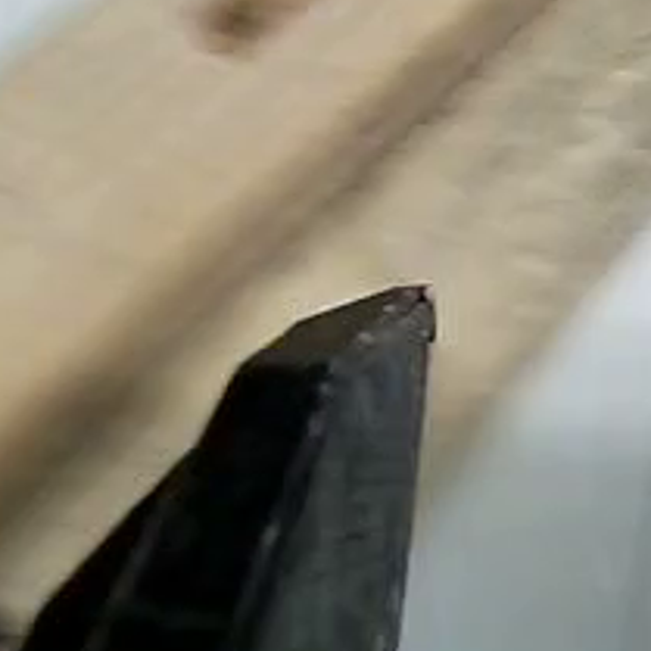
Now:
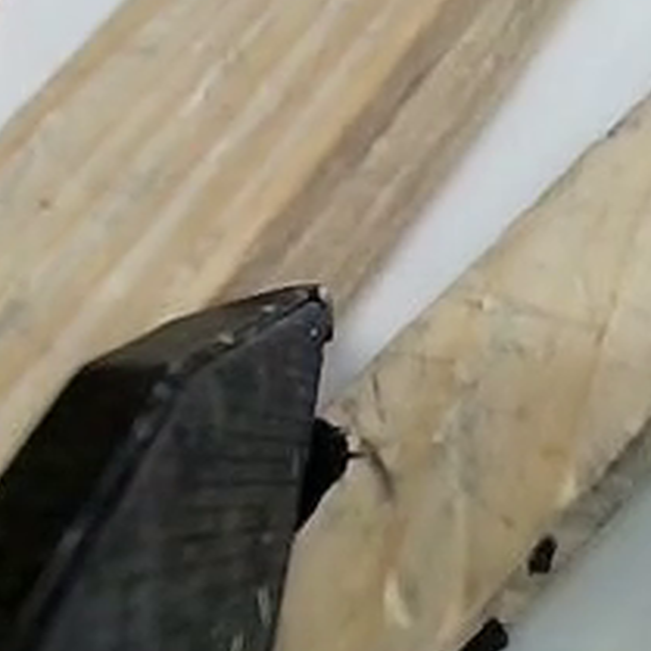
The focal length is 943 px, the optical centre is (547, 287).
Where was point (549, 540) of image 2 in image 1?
moved
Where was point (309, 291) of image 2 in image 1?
on the gripper
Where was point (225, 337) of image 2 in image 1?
on the gripper
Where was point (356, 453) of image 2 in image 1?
moved
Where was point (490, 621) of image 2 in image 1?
moved
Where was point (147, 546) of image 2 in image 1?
on the gripper
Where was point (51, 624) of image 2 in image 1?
on the gripper
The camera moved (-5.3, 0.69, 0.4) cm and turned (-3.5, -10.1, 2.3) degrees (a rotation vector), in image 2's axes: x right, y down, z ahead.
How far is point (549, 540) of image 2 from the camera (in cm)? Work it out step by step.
In image 1: it moved, so can't triangulate
Depth ≈ 9.0 cm
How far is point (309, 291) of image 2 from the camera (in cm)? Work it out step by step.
In image 1: it moves with the camera, so can't triangulate
Depth ≈ 9.6 cm
